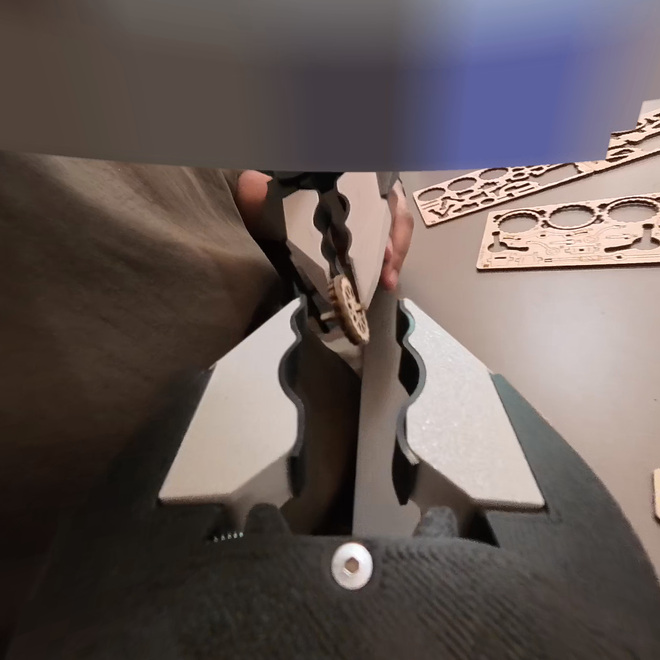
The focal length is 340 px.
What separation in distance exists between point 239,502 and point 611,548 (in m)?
0.06

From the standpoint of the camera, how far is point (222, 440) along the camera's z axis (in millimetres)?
75

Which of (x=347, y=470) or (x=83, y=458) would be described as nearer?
(x=83, y=458)

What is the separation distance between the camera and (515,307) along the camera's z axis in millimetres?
237

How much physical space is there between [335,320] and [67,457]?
4.43 inches

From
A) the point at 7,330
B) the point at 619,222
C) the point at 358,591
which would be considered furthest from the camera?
the point at 619,222

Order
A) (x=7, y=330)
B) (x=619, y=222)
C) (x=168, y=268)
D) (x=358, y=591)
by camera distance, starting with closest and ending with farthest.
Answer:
1. (x=358, y=591)
2. (x=7, y=330)
3. (x=168, y=268)
4. (x=619, y=222)

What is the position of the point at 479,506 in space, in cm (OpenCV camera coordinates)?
(2.8, 3.2, 6.0)

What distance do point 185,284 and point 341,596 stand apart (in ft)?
0.60

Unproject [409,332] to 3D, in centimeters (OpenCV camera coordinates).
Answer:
(2.6, 0.0, 10.7)

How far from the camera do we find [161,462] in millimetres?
71

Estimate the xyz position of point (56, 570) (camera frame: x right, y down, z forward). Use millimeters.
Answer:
(-42, 37, 56)

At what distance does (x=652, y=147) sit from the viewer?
1.012ft

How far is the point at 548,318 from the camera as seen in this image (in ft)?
0.72

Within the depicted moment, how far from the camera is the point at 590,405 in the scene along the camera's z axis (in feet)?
0.56

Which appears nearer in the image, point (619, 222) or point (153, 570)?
point (153, 570)

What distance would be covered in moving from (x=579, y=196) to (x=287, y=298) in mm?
284

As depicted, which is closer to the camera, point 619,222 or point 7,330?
point 7,330

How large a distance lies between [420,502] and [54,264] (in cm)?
16.3

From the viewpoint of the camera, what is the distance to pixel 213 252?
8.97 inches

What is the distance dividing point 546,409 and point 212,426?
179mm

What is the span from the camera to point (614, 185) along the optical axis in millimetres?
292

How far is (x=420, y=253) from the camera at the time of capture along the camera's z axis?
33.0cm
